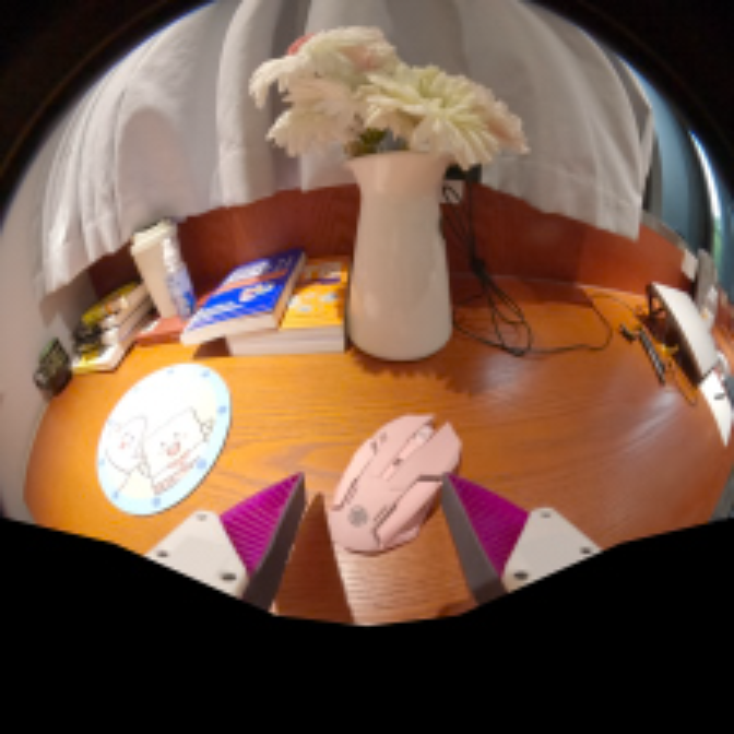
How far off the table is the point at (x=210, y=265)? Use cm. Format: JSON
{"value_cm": 6.3}
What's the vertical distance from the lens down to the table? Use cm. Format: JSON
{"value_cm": 21.2}
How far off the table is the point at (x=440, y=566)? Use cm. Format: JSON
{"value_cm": 0.0}
